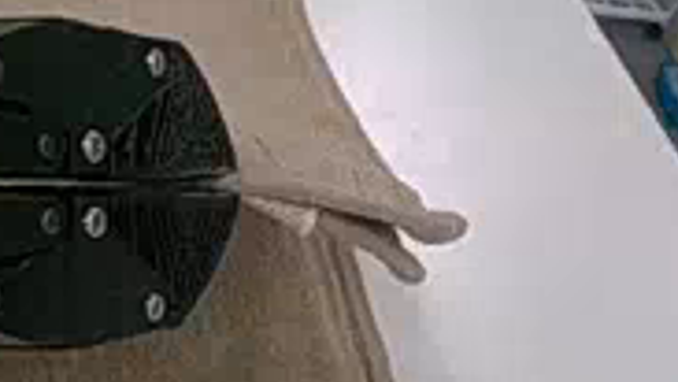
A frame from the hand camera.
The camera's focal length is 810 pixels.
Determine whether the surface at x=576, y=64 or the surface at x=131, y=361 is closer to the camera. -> the surface at x=131, y=361
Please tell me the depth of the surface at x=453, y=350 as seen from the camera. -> about 0.33 meters
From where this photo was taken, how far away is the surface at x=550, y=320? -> about 0.36 meters
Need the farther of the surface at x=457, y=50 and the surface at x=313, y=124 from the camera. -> the surface at x=457, y=50
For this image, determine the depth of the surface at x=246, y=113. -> about 0.36 meters
